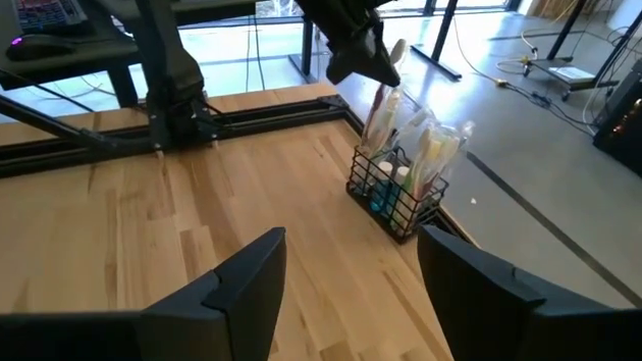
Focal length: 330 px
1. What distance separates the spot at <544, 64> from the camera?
3203 millimetres.
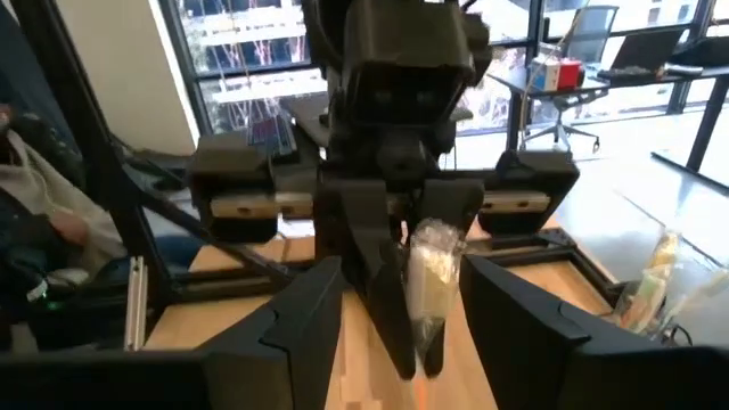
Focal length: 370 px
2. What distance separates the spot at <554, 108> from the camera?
3480 millimetres.
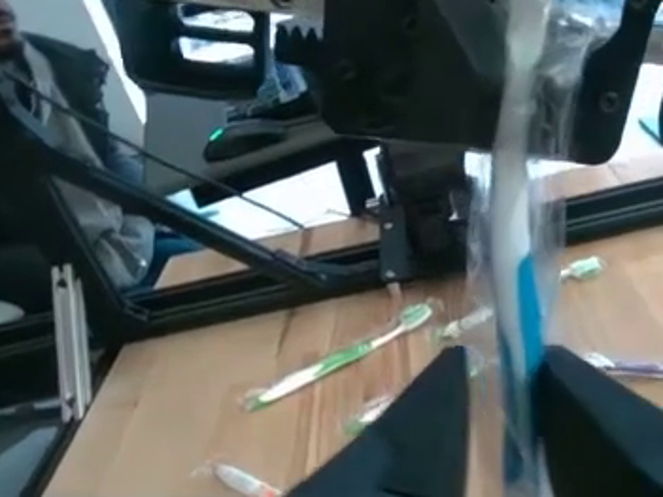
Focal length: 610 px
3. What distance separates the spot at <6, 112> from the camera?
598 millimetres.
